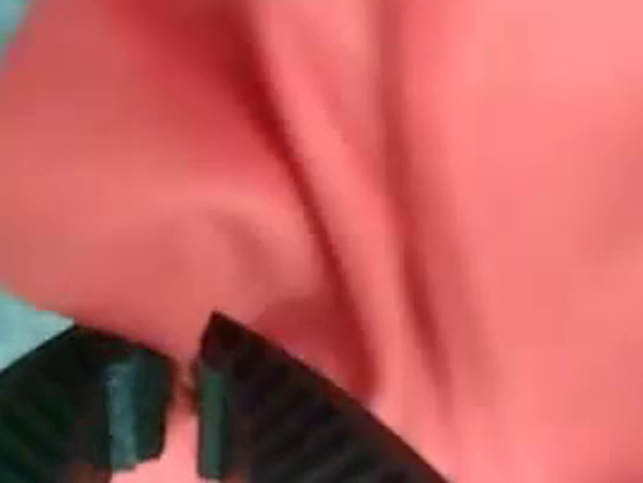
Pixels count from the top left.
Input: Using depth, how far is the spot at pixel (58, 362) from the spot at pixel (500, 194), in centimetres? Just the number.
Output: 6.0
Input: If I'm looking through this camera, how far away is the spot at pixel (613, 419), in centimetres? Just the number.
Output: 16.9
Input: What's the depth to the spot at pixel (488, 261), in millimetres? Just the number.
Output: 148
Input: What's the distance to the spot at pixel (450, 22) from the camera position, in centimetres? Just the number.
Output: 12.5
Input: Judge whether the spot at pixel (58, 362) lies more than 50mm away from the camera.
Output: Yes.
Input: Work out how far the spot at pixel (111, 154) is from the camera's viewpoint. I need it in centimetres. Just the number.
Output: 13.6
